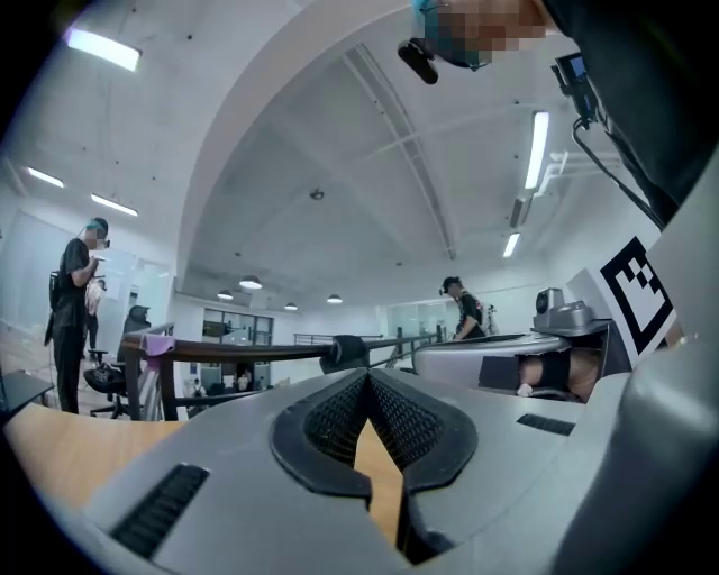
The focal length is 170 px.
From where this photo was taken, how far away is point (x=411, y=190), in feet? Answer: About 9.0 ft
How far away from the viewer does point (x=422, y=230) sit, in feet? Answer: About 12.8 ft
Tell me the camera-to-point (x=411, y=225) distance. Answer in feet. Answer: About 12.1 ft
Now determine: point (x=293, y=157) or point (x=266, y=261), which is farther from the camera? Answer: Point (x=266, y=261)
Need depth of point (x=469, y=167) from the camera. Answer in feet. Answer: About 6.9 ft
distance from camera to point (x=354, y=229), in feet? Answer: About 12.3 ft
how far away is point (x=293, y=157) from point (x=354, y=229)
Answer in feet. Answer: About 6.5 ft
